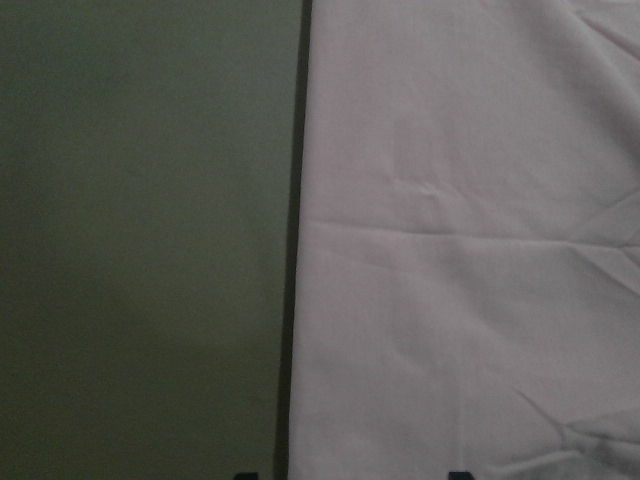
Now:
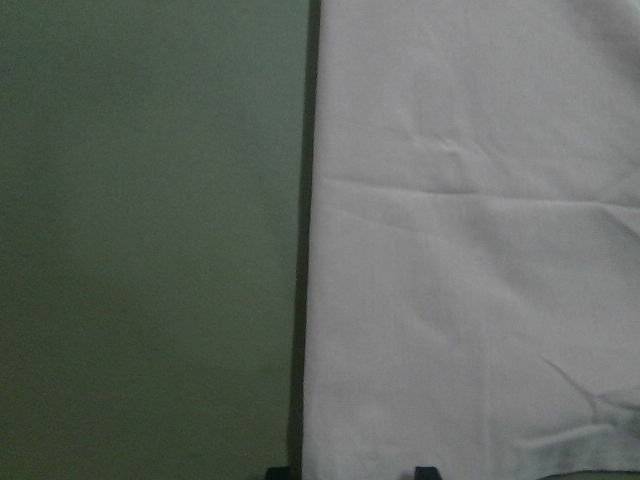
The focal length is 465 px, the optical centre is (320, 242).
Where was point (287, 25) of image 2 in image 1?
[277, 77]
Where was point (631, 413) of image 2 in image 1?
[598, 440]
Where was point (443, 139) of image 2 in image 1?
[422, 183]
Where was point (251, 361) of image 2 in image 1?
[240, 393]
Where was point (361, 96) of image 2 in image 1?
[346, 143]
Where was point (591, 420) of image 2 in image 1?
[560, 447]
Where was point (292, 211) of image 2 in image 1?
[280, 251]
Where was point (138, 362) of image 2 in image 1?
[134, 394]
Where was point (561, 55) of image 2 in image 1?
[534, 103]
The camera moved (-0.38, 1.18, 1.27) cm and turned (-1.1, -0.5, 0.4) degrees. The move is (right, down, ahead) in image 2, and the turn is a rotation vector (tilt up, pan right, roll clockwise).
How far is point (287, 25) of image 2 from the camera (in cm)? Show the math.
Match in image 1: (277, 77)
Lens distortion: small
With the camera's turn undone = (277, 77) rotated by (1.1, 0.5, -0.4) degrees = (280, 67)
Shift in y = 67 − 25 = 42 px
Pixels from centre = 67 − 242 = -175 px
Depth = (focal length × move down − pixels from centre × move ahead) ÷ shift = (465 × 1.18 − (-175) × 1.27) ÷ 42 = (548.7 − (-222.25)) ÷ 42 = 770.95 ÷ 42 = 18.4 cm
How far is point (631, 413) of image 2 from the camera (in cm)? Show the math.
Match in image 1: (598, 440)
Lens distortion: small
With the camera's turn undone = (598, 440) rotated by (1.1, 0.5, -0.4) degrees = (603, 429)
Shift in x = 603 − 631 = -28 px
Pixels from centre = 603 − 320 = 283 px
Depth = (focal length × move right − pixels from centre × move ahead) ÷ shift = (465 × (-0.38) − 283 × 1.27) ÷ (-28) = (-176.7 − 359.41) ÷ (-28) = -536.11 ÷ (-28) = 19.1 cm
